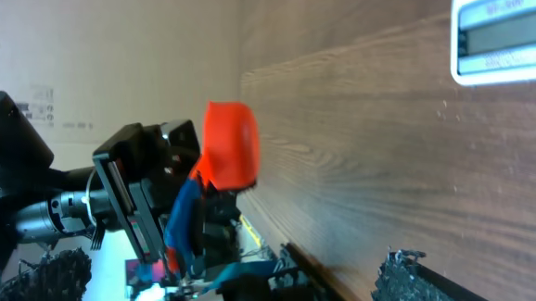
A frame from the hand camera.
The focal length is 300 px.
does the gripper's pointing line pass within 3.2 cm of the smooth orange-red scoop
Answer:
yes
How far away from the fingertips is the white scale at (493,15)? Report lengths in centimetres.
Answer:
about 27.2 cm
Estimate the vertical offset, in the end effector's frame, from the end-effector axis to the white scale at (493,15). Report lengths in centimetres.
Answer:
up 7.5 cm
